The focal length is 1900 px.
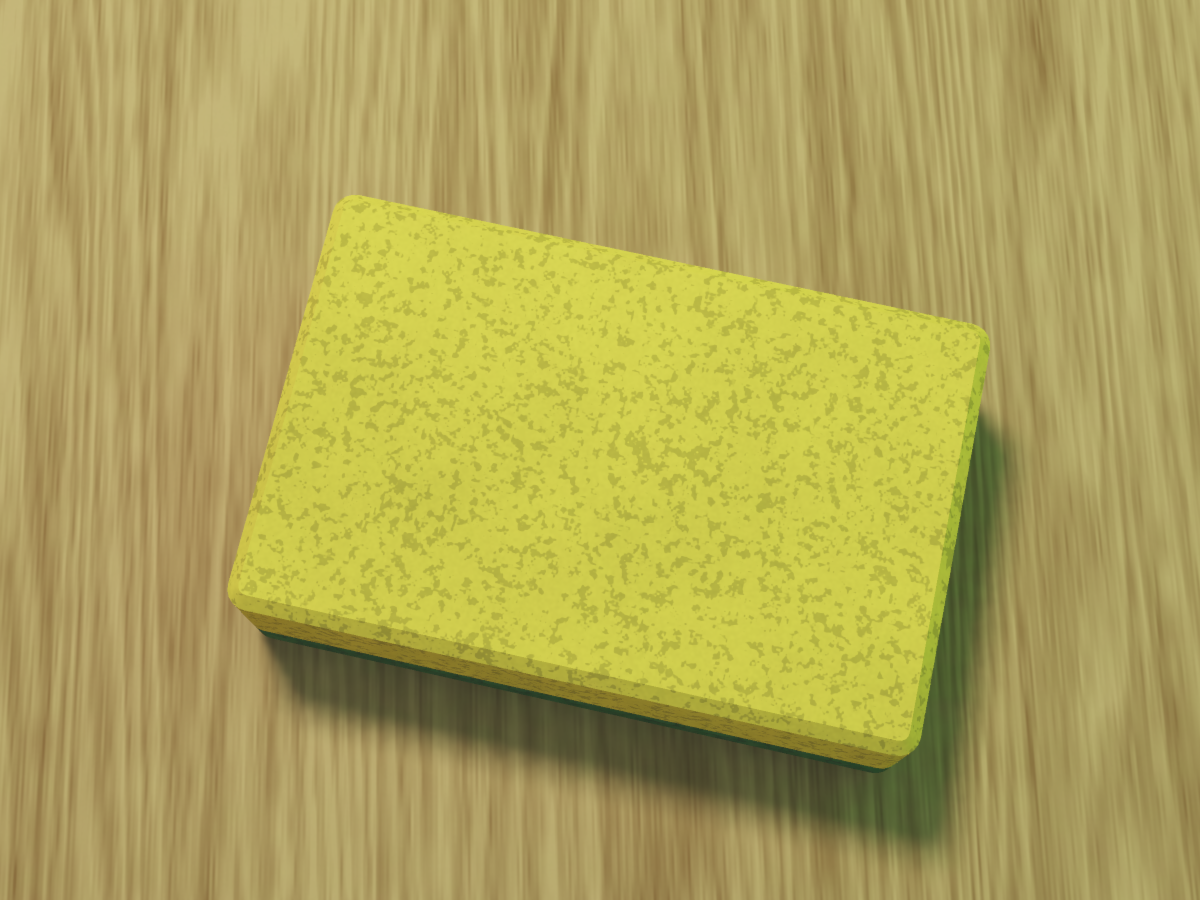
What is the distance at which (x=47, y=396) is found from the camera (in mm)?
325

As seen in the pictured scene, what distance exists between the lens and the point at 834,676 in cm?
28.5

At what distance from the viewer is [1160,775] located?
30.8 cm

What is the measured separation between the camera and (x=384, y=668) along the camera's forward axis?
31.3 cm

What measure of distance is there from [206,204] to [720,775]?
0.438ft

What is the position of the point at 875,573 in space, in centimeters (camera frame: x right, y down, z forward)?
(4.2, 1.9, 28.9)

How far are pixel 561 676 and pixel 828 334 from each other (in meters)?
0.07

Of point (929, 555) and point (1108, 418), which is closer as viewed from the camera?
point (929, 555)

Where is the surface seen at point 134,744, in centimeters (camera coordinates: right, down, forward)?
(-7.6, 4.8, 30.9)

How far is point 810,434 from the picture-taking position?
0.29 metres

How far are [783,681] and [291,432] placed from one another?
8.5 centimetres

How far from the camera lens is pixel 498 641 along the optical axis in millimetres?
286

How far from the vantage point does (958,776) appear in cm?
30.8

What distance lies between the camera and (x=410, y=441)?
0.966 feet

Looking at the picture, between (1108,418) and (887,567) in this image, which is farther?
(1108,418)

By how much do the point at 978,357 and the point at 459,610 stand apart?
9.0 centimetres

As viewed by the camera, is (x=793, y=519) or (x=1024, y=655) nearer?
(x=793, y=519)

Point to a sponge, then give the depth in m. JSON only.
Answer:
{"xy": [616, 483], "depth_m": 0.293}
